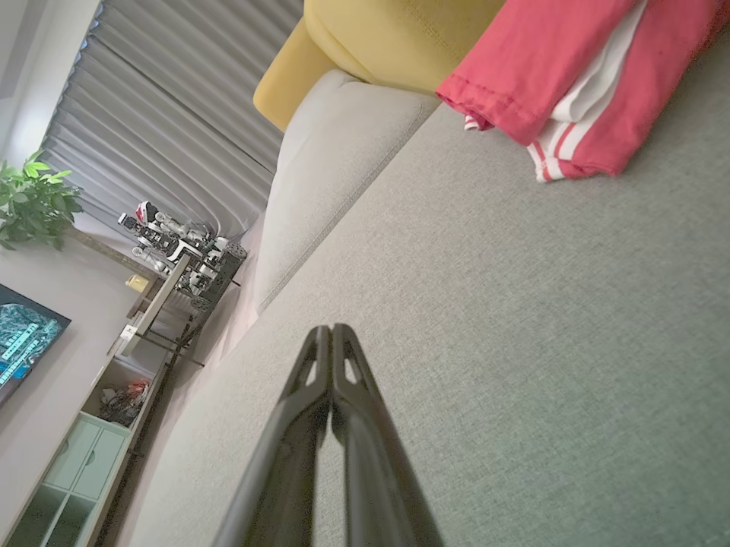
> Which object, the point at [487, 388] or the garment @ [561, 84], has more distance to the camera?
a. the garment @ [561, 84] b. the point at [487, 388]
a
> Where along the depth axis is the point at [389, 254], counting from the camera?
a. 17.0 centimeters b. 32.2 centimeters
b
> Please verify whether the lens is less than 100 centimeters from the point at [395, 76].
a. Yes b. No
a
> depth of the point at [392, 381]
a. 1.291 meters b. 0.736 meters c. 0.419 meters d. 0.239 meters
d
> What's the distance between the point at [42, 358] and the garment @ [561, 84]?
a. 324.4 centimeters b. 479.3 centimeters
a
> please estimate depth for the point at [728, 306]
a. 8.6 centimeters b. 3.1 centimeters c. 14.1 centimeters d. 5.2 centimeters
c
